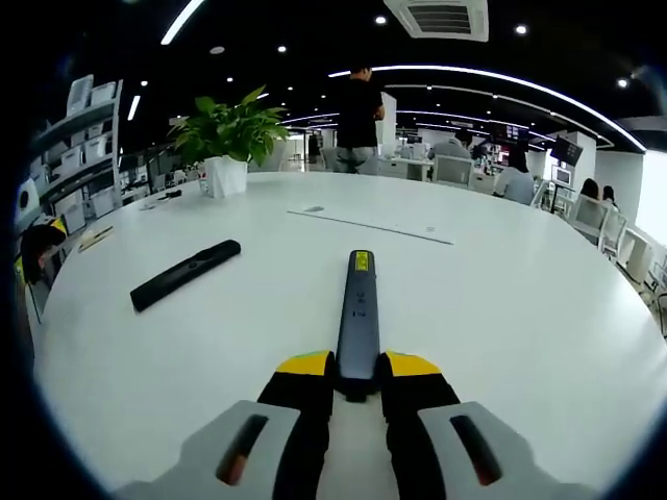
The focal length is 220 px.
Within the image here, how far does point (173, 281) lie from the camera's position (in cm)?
16.4

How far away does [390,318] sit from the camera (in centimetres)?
15.6

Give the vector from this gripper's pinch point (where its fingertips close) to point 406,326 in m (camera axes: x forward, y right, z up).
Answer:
(0.020, 0.028, 0.005)

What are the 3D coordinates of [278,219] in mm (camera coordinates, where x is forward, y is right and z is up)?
(358, -125, 62)

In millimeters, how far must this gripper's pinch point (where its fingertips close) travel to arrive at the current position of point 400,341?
23

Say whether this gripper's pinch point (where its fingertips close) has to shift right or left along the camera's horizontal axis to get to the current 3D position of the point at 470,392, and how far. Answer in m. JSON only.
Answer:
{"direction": "right", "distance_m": 0.057}

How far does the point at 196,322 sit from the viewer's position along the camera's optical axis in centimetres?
13.7

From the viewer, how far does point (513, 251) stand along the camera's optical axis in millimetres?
264

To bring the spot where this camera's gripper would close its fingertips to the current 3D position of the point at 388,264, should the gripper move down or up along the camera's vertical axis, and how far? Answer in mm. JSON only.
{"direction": "up", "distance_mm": 46}

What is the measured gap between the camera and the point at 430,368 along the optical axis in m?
0.086

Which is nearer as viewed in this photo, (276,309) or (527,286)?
(276,309)

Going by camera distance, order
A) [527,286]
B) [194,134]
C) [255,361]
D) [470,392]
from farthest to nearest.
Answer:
[194,134] > [527,286] > [255,361] > [470,392]

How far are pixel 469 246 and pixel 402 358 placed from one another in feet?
0.764

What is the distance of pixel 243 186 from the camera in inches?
24.75

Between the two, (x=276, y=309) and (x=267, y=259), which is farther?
(x=267, y=259)

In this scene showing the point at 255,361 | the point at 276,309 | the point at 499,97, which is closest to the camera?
the point at 255,361

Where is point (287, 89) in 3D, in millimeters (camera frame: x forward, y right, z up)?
(3948, -1537, 3972)

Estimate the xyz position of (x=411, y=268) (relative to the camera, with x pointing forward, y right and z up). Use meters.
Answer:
(0.220, 0.061, -0.013)

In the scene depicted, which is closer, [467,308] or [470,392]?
[470,392]

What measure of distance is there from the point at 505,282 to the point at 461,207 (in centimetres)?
32.4

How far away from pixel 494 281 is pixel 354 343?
0.171 m

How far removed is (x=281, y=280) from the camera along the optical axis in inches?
7.70

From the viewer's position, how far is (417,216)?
0.383 metres

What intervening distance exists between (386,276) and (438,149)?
8.478ft

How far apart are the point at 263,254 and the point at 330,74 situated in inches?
197.41

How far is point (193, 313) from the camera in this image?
14.6 cm

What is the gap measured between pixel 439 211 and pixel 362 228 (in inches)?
7.97
